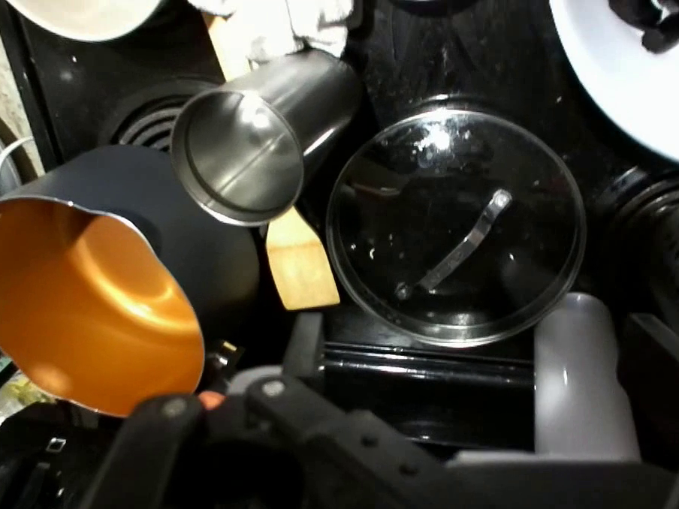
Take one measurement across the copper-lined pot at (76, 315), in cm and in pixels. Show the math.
Real size ≈ 19.1 cm
Edges: (16, 190), (203, 365)
Size in the image = √((203 - 16)² + (365 - 190)²) = 256 px
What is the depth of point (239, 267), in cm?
50.1
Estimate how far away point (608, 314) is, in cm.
50.7
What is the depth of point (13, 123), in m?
0.59
